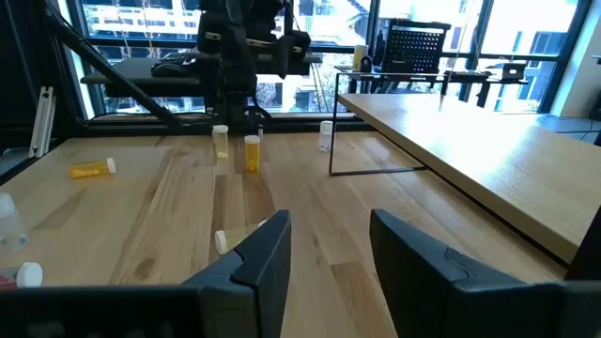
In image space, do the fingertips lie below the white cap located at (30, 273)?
no
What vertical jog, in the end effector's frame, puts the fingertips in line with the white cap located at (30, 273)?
13.5 cm down
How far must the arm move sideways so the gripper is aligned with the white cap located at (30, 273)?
27.0 cm left
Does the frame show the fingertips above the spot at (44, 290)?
yes
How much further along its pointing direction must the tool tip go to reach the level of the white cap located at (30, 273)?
approximately 13.3 cm
